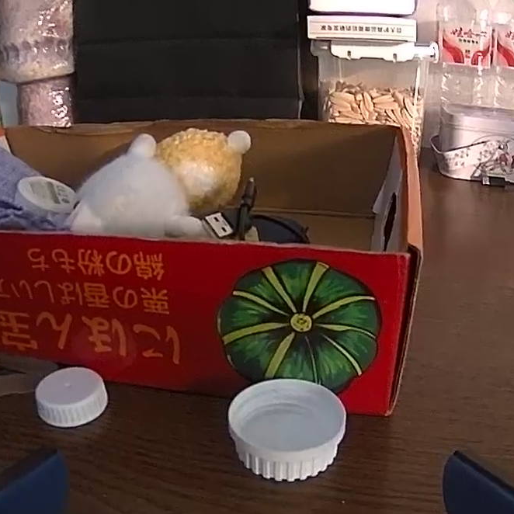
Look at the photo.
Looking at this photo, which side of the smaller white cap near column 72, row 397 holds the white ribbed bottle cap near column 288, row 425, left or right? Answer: Right
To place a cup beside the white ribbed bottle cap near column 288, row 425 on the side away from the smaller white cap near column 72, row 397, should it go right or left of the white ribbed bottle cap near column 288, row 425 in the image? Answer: Right
